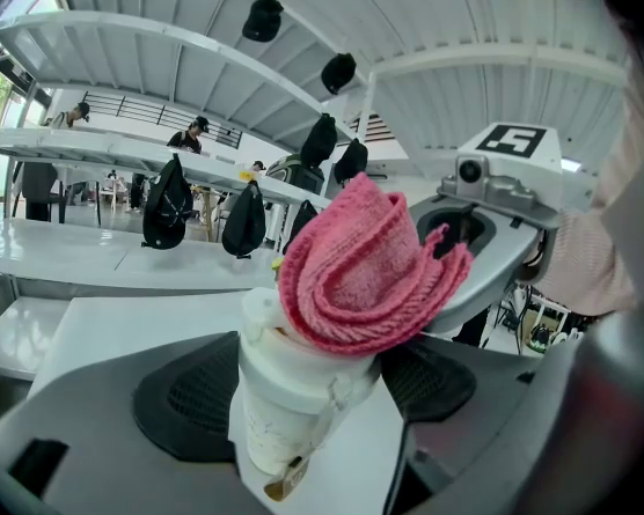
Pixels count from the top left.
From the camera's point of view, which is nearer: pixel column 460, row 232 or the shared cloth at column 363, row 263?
The shared cloth at column 363, row 263
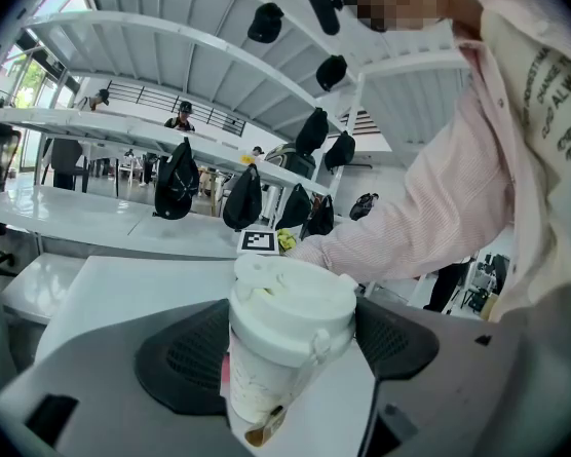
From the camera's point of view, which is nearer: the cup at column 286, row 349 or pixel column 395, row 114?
The cup at column 286, row 349
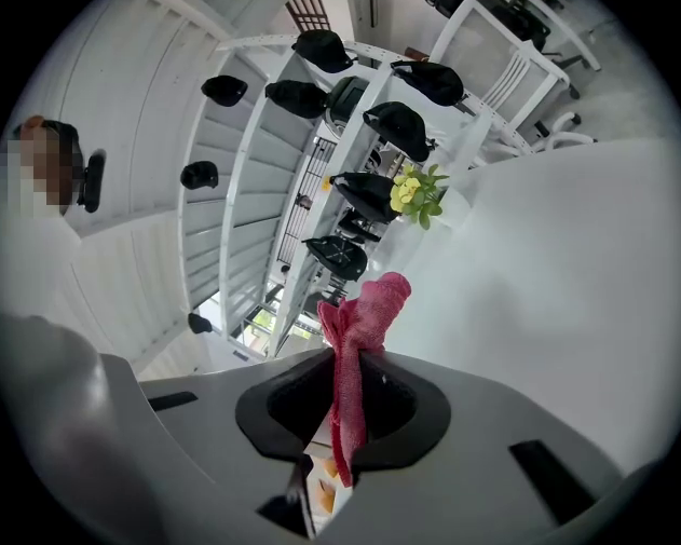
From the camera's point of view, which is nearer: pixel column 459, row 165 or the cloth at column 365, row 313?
The cloth at column 365, row 313
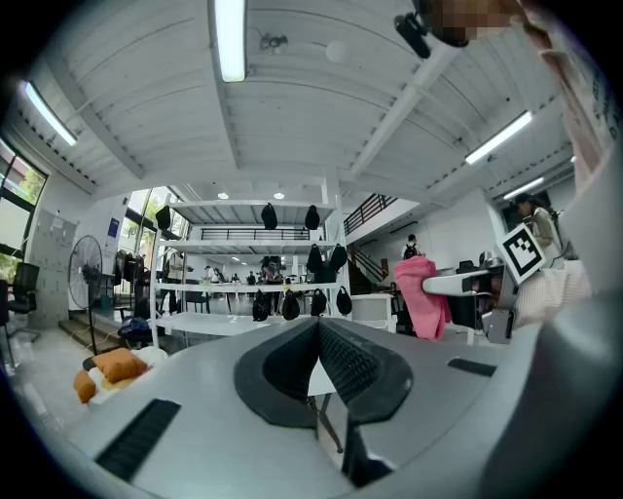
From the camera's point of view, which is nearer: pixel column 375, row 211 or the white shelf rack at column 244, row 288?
The white shelf rack at column 244, row 288
